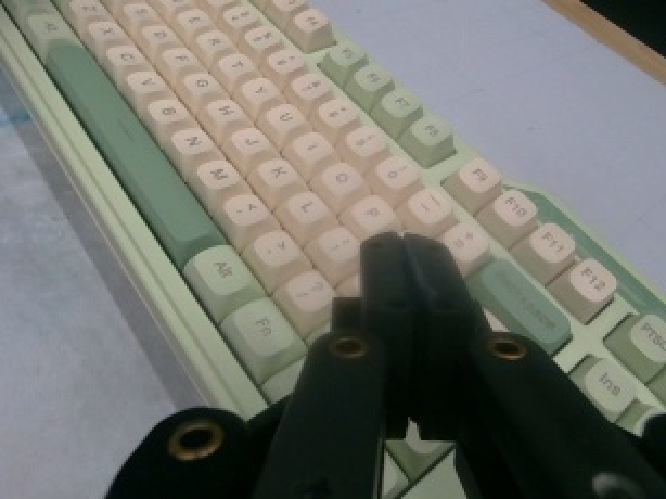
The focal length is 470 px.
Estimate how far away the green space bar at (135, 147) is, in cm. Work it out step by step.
Physical size ≈ 1.7 cm
Endpoints: (110, 164), (150, 138)
Apparent size = sqrt((150 - 110)^2 + (164 - 138)^2) = 48 px
Distance = focal length * physical size / apparent size = 470 * 1.7 / 48 = 16.6 cm
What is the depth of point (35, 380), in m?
0.14
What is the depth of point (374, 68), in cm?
21.0
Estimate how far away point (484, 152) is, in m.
0.26
